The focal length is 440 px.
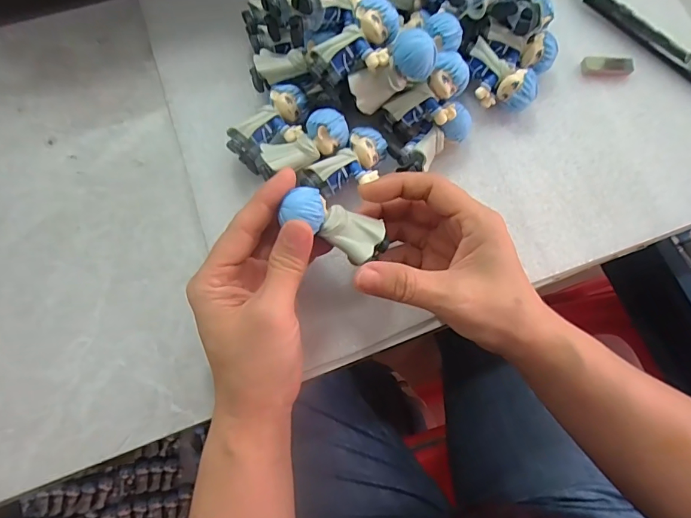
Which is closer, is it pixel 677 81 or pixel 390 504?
pixel 677 81

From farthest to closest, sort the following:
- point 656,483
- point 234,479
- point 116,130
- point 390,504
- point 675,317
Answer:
point 675,317, point 390,504, point 116,130, point 656,483, point 234,479

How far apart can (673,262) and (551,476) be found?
255 mm

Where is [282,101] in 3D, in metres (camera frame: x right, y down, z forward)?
(-0.040, -0.102, 0.290)

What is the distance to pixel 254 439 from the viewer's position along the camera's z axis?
226 millimetres

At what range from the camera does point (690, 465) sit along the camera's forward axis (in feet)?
0.774

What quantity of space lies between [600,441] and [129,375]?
28.6 centimetres

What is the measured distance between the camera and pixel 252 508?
22.8 cm

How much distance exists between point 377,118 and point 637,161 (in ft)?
0.631

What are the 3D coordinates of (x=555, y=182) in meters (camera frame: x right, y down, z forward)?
(0.148, -0.054, 0.305)

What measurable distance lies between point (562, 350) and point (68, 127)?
0.356m

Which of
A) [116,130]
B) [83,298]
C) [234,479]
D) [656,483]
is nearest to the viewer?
[234,479]

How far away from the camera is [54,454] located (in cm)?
26.4

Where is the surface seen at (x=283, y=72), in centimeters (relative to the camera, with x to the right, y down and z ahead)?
(-4.0, -12.2, 29.0)

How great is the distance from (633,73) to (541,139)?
0.094m

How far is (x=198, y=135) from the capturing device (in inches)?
12.28

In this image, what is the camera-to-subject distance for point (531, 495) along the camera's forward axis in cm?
41.8

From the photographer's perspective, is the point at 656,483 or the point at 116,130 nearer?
the point at 656,483

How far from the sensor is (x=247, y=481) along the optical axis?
0.740 feet

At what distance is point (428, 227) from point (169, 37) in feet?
0.780

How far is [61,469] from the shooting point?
26.3cm

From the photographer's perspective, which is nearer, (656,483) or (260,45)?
(656,483)

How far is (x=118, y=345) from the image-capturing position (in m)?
0.280
